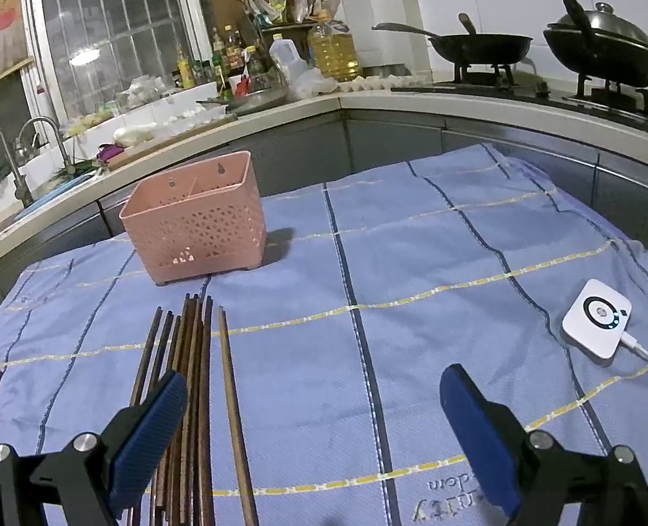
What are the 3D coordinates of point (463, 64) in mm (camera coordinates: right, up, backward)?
(373, 533, -729)

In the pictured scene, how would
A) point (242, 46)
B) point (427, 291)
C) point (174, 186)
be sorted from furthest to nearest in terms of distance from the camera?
1. point (242, 46)
2. point (174, 186)
3. point (427, 291)

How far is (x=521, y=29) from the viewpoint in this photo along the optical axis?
76.2 cm

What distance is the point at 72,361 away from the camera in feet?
0.96

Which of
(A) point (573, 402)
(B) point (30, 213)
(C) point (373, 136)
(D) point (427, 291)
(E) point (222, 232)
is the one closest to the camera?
(A) point (573, 402)

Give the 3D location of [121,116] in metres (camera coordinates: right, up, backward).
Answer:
(-0.752, 0.566, -1.019)

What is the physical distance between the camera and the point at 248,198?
1.170 ft

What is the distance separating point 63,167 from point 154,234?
0.99m

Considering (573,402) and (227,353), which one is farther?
(227,353)

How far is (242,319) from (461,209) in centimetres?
30.5

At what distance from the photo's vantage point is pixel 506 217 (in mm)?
386

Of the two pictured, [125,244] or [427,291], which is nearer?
[427,291]

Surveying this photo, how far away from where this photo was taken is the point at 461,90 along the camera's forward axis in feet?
2.26

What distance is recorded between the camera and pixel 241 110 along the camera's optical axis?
93.8 centimetres

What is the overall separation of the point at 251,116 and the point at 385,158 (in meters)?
0.40

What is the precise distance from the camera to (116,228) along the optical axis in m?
0.72

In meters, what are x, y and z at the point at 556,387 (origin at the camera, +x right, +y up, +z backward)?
(0.171, -0.087, -0.191)

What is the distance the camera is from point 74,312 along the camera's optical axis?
0.37 m

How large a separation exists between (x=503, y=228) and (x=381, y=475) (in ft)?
1.03

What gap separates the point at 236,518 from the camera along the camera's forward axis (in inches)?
6.52

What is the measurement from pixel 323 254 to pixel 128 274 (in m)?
0.29

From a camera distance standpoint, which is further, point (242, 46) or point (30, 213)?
point (242, 46)

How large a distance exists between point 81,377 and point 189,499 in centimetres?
19.6
